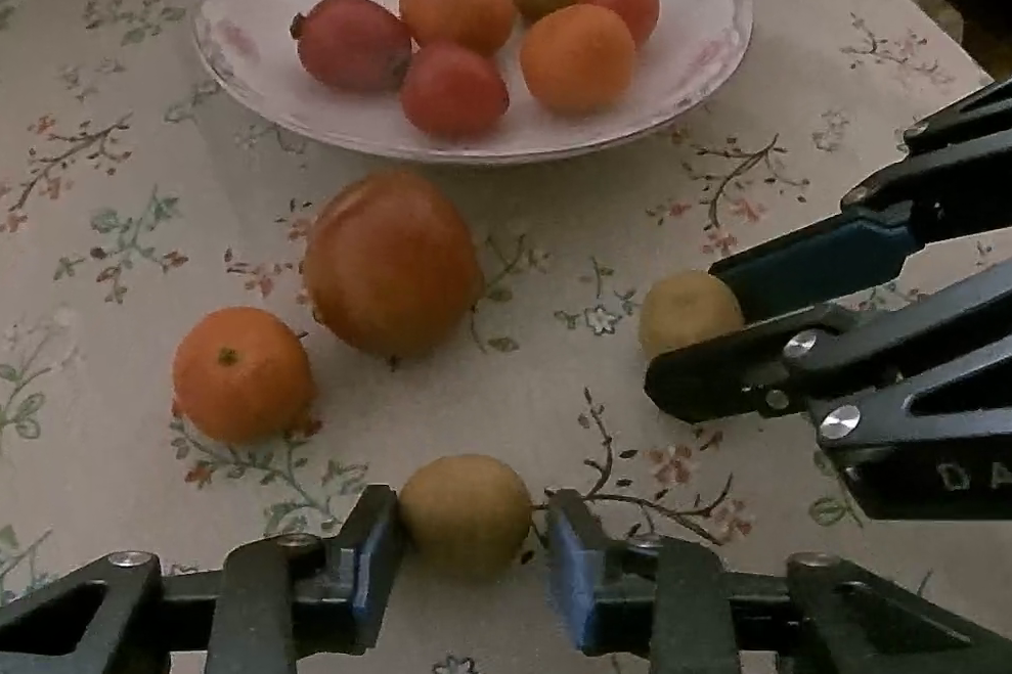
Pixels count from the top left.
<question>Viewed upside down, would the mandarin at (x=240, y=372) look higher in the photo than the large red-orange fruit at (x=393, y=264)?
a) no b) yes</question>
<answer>b</answer>
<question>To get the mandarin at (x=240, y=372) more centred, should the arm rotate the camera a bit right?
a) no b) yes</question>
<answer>a</answer>
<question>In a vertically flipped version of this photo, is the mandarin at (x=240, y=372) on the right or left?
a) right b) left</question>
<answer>b</answer>
